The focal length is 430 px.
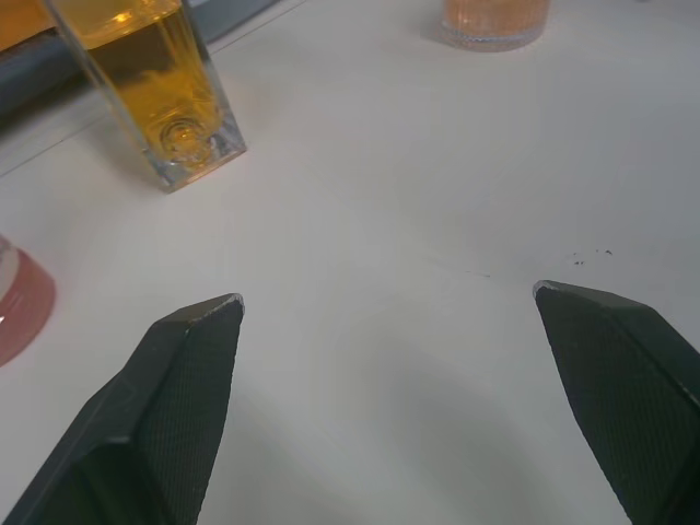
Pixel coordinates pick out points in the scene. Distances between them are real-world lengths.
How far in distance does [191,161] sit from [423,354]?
6.33 inches

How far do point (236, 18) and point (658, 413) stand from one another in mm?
377

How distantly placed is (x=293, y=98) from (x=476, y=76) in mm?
114

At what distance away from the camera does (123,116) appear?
0.653 ft

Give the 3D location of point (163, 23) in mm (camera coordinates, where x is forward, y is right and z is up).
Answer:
(184, -79, 104)

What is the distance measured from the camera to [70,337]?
0.601 ft

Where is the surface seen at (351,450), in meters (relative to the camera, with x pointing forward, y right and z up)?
(0.133, 0.002, -0.058)

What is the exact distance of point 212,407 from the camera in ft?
0.26

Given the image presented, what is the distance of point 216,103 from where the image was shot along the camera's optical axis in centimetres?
22.1

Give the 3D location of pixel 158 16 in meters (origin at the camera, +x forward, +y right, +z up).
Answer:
(0.181, -0.080, 0.105)

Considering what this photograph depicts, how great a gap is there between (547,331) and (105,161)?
26.3 centimetres

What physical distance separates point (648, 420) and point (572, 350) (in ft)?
0.07

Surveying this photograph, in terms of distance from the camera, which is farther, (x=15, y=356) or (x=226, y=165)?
(x=226, y=165)

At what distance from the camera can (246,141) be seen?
0.25 meters

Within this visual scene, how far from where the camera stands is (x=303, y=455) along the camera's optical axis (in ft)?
0.43

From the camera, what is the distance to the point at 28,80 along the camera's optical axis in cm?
28.5

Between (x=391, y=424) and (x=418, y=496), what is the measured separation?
22 millimetres

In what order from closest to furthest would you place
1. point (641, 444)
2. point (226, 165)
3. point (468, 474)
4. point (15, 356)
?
point (641, 444), point (468, 474), point (15, 356), point (226, 165)

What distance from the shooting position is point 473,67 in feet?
0.87

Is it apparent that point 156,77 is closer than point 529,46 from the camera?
Yes

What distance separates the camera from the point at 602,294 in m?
0.08

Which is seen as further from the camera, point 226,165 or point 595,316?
point 226,165

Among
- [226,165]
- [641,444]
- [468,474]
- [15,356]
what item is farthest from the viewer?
[226,165]
